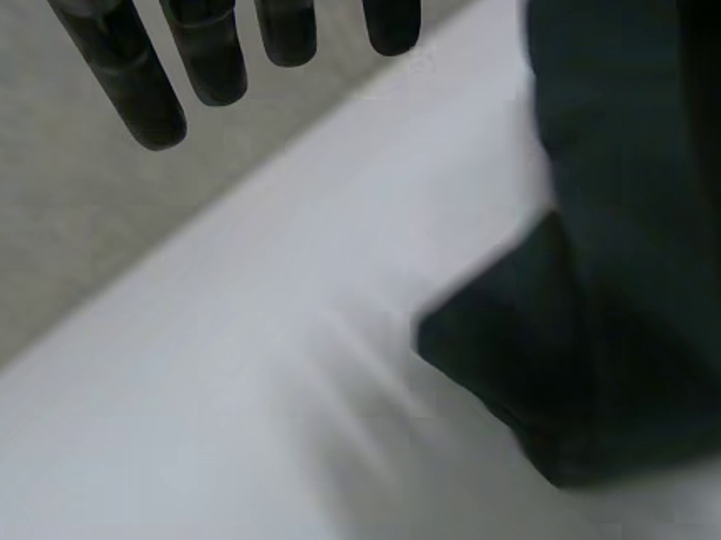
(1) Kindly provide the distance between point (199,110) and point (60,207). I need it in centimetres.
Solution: 14.6 centimetres
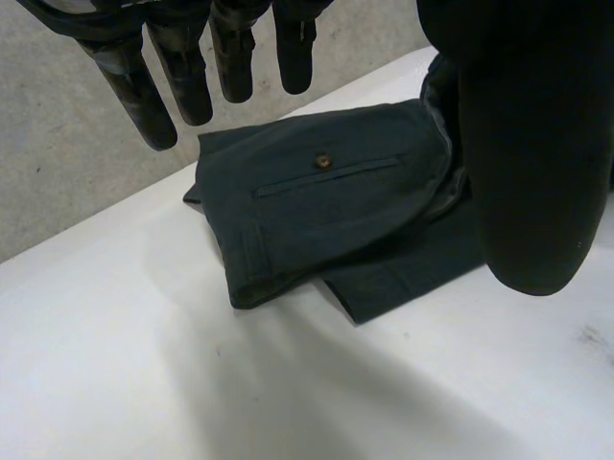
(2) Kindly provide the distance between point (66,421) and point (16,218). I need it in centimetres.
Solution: 41.9 centimetres
